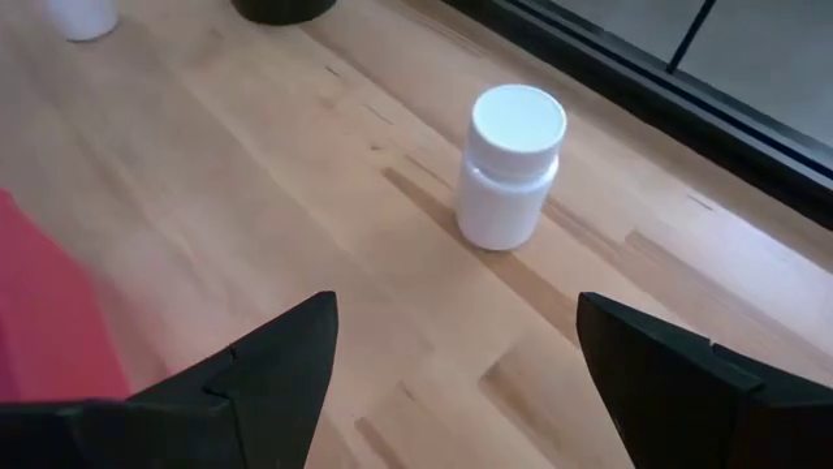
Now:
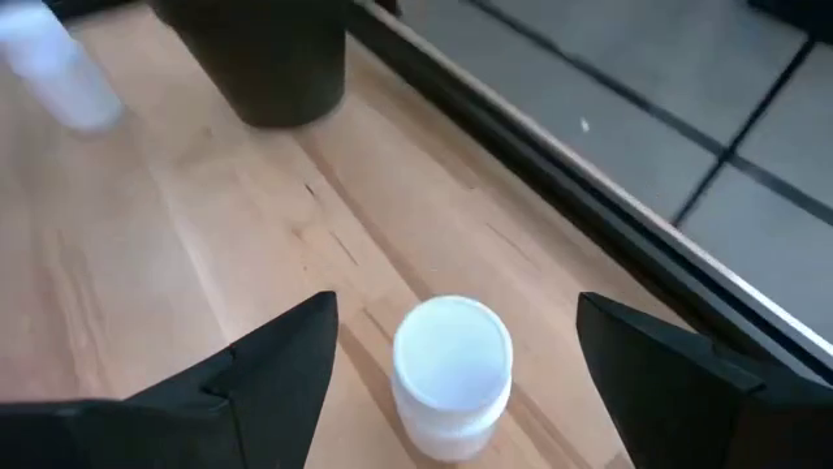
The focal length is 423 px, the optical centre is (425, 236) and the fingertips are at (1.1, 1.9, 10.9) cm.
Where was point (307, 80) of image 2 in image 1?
out of view
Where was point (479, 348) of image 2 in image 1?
[543, 117]
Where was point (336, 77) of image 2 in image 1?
out of view
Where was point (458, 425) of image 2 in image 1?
[517, 182]
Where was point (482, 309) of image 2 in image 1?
[542, 94]
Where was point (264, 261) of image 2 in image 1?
[306, 131]
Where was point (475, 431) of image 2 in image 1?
[534, 189]
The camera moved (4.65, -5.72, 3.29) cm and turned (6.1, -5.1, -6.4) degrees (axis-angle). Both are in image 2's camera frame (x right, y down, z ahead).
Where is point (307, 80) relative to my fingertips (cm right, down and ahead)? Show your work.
Match in image 1: out of view, so can't triangulate
Estimated depth ~ 26.9 cm
Right of the camera = (x - centre x) * depth / focal length = (307 - 425) * 26.9 / 423 = -7.5 cm
Down from the camera = (y - centre y) * depth / focal length = (80 - 236) * 26.9 / 423 = -9.9 cm
From the fingertips = (right, down, depth) - fingertips = (-7.5, -9.9, 26.9) - (1.1, 1.9, 10.9) = (-8.6, -11.8, 16.0) cm
Between the fingers? no
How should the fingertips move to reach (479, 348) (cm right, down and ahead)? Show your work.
Match in image 1: (543, 117)
Lens distortion: small
Without the rotation = (543, 117) rotated by (-6.1, 5.1, 6.4) degrees = (592, 177)
Shift in y = 177 - 348 = -171 px
Pixels from centre = 177 - 236 = -59 px
Depth = (focal length * move down - pixels from centre * move ahead) / shift = (423 * (-5.72) - (-59) * 3.29) / (-171) = (-2419.56 - (-194.11)) / (-171) = -2225.45 / (-171) = 13.0 cm
Right of the camera = (x - centre x) * depth / focal length = (479 - 425) * 13.0 / 423 = 1.7 cm
Down from the camera = (y - centre y) * depth / focal length = (348 - 236) * 13.0 / 423 = 3.4 cm
From the fingertips = (right, down, depth) - fingertips = (1.7, 3.4, 13.0) - (1.1, 1.9, 10.9) = (0.6, 1.5, 2.1) cm
Between the fingers? no
